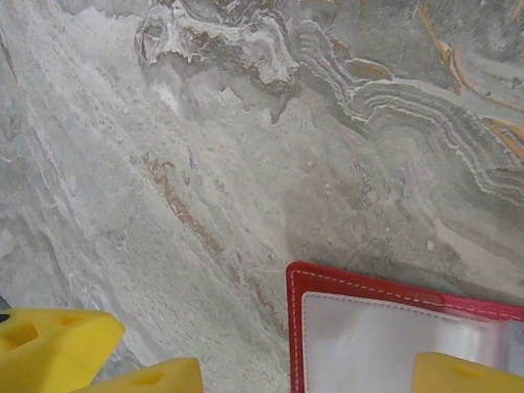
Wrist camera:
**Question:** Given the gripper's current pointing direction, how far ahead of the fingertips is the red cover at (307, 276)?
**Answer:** Roughly 6.2 centimeters.

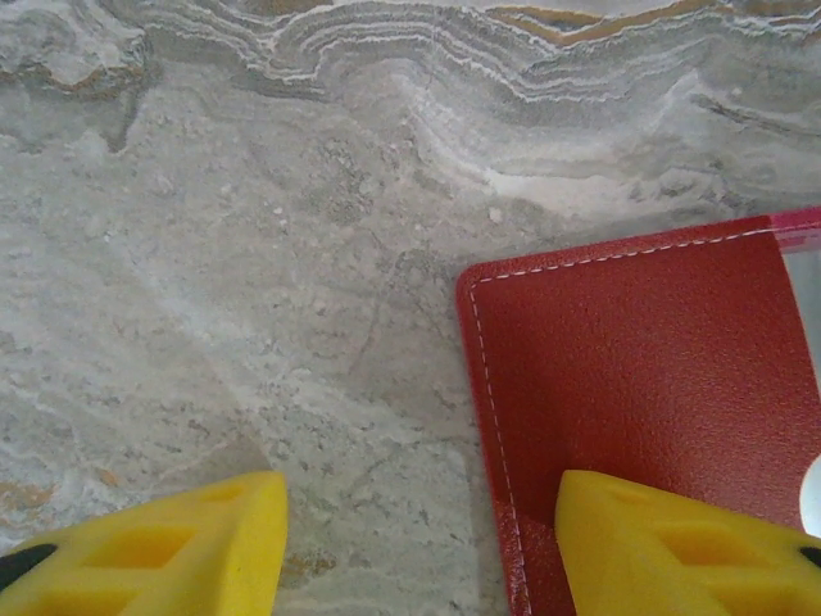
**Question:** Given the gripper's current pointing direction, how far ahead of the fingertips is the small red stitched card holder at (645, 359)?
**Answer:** Roughly 1.1 centimeters.

